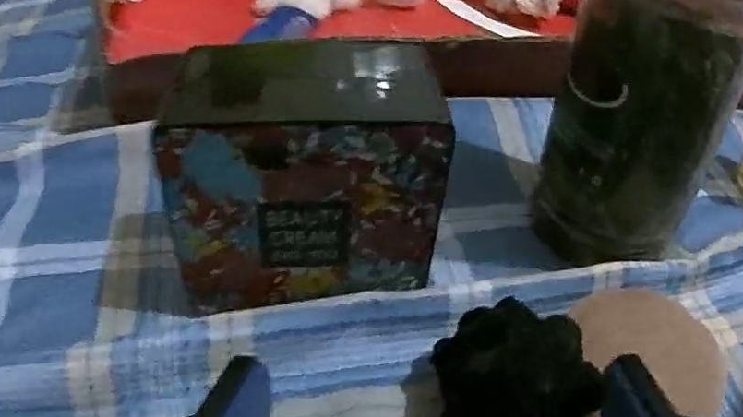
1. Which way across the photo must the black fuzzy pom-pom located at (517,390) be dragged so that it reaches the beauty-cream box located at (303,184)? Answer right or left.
left
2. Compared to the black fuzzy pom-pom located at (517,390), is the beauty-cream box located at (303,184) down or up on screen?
up
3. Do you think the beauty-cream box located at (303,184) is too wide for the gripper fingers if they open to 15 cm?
no
